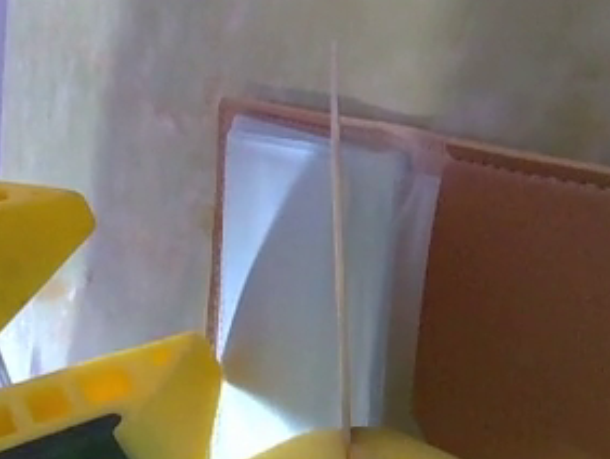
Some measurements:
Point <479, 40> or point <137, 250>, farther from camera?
point <137, 250>

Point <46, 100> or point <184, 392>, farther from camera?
point <46, 100>

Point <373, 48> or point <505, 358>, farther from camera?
point <373, 48>

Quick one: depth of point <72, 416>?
17.1 centimetres

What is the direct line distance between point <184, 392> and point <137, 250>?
12.4 centimetres

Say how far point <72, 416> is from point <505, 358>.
9.2 centimetres

